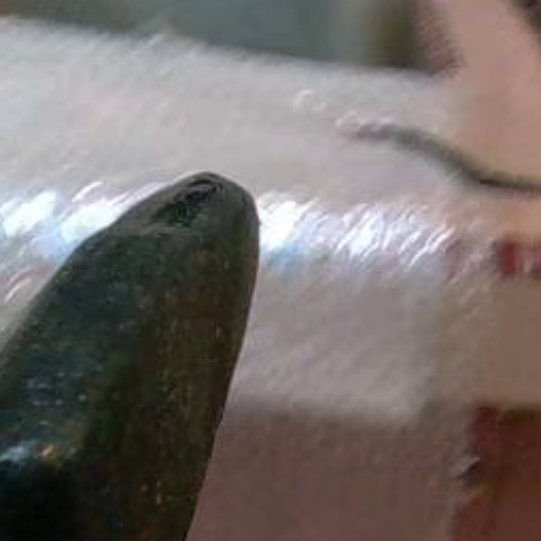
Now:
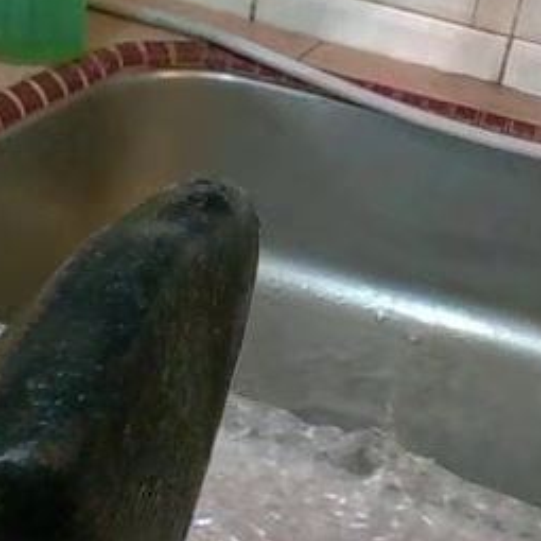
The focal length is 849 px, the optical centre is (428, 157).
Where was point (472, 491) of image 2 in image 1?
[203, 55]
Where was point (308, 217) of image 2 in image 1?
hidden
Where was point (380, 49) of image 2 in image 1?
out of view
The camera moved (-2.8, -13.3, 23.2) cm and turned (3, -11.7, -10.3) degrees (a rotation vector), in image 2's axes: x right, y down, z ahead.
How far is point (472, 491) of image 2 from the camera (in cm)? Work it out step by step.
Same point in image 1: (203, 55)
Lens distortion: small
With the camera's turn undone = (203, 55) rotated by (-3, 11.7, 10.3) degrees = (398, 80)
Shift in y = 80 - 491 = -411 px
Pixels from centre = 80 - 157 = -77 px
Depth = (focal length · move down - pixels from centre · move ahead) / shift = (849 · (-13.3) - (-77) · 23.2) / (-411) = (-11291.7 - (-1786.4)) / (-411) = -9505.3 / (-411) = 23.1 cm
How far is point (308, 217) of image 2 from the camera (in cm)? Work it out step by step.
Same point in image 1: hidden, so can't triangulate
Estimated depth ≈ 59.1 cm
